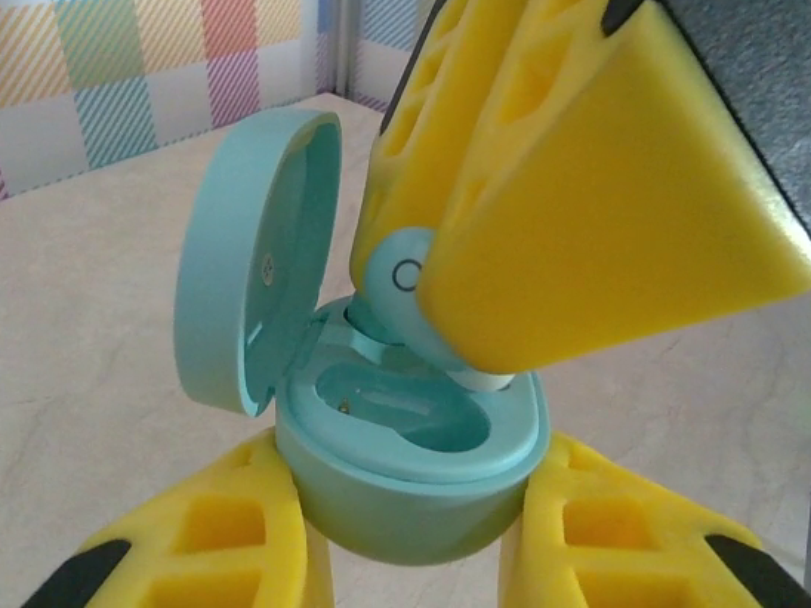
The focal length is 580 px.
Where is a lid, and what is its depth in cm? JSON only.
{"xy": [249, 275], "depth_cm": 6.1}
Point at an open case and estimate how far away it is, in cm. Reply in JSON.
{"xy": [434, 482], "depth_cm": 6.6}
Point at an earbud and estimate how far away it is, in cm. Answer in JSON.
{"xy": [401, 275], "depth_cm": 7.3}
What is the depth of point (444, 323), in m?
0.067
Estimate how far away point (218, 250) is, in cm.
6.0
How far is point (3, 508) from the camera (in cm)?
31.6
